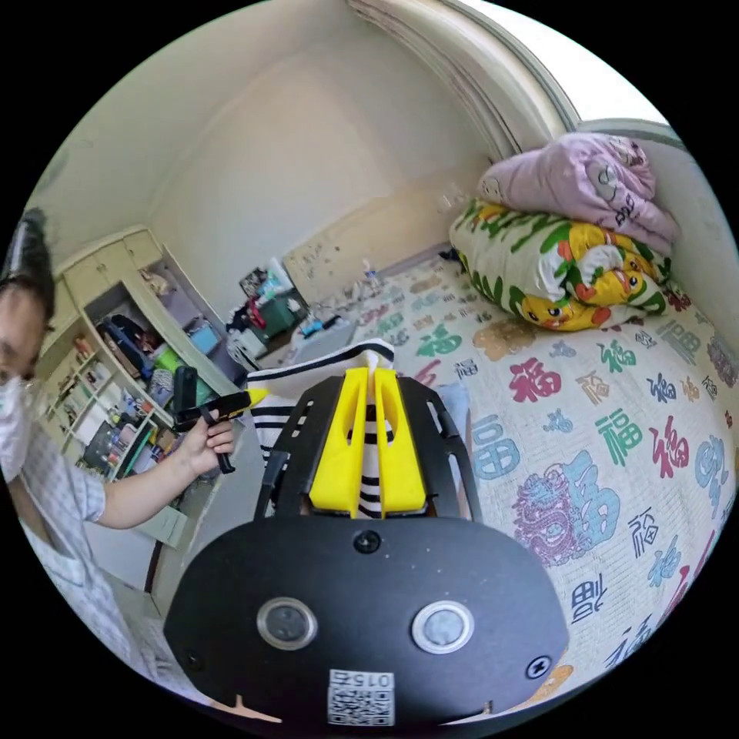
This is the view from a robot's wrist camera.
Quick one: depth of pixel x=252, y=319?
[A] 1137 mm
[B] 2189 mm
[B]
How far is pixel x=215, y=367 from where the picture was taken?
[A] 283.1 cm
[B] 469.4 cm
[A]
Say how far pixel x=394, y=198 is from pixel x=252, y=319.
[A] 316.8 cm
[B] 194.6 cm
[B]
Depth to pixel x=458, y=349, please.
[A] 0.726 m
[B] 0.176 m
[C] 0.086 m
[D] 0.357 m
[A]
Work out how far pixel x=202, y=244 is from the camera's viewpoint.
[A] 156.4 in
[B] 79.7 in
[B]
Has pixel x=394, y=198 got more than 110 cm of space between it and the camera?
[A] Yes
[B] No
[A]
